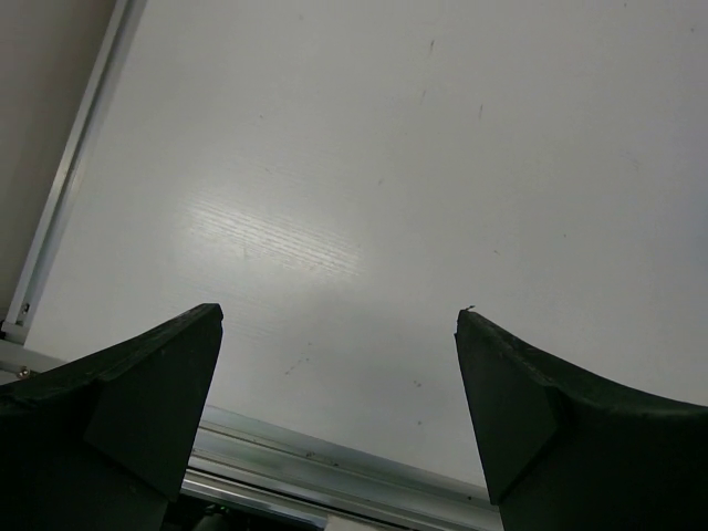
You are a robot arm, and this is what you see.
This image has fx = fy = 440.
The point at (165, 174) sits 18 inches from the camera.
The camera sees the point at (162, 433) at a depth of 4 inches.
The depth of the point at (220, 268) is 17 inches.
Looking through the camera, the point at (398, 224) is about 18 inches away.
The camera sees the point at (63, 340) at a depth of 17 inches.
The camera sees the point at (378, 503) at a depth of 18 inches.
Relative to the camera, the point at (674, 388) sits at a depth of 18 inches.
